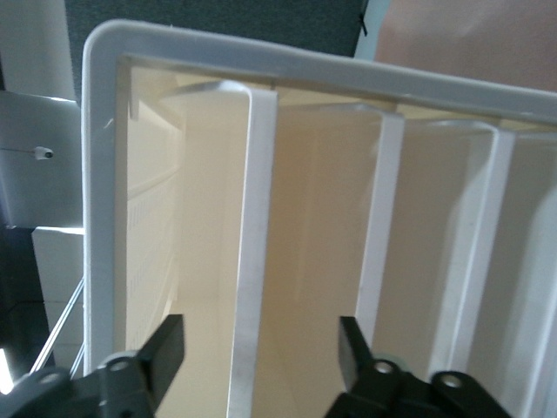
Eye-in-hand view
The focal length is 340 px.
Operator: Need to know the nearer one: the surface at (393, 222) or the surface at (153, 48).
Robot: The surface at (153, 48)
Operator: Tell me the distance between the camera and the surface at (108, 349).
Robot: 15.5 cm
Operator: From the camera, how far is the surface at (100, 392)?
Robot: 10.1 cm
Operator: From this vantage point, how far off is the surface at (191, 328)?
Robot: 44.9 cm
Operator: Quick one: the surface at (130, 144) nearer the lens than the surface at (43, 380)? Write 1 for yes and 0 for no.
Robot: 0
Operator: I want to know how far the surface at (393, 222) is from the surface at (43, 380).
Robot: 18.3 cm
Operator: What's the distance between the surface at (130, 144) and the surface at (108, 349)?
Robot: 9.6 cm
